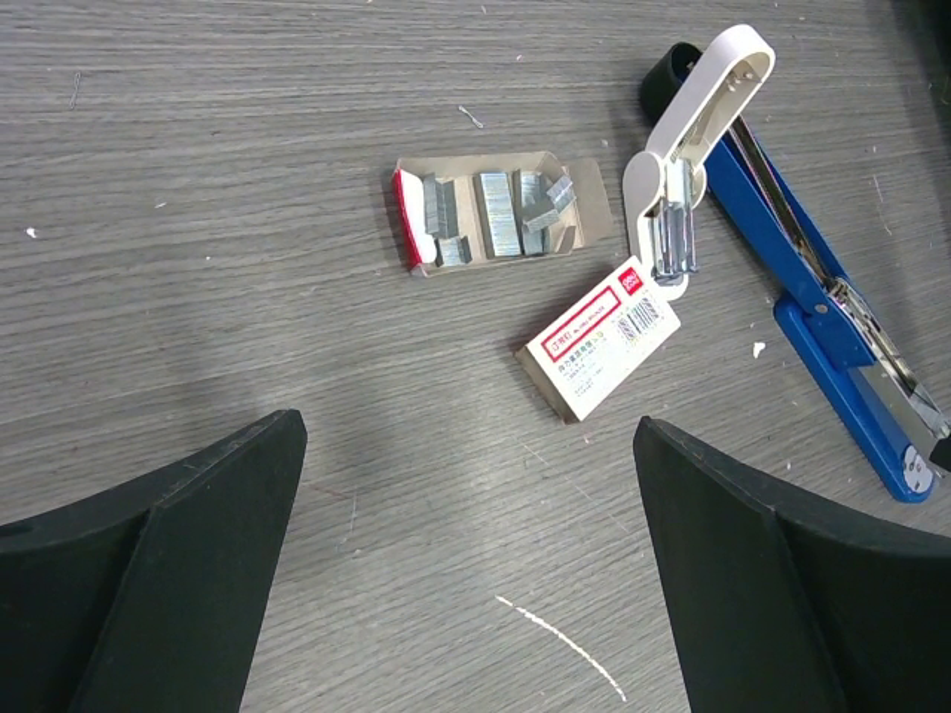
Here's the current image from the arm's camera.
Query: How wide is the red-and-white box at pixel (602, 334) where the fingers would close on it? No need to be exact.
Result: My estimate is 4 cm.
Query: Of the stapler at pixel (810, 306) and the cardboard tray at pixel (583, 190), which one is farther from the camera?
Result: I think the stapler.
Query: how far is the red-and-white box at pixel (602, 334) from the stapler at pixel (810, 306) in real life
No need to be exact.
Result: Approximately 13 cm.
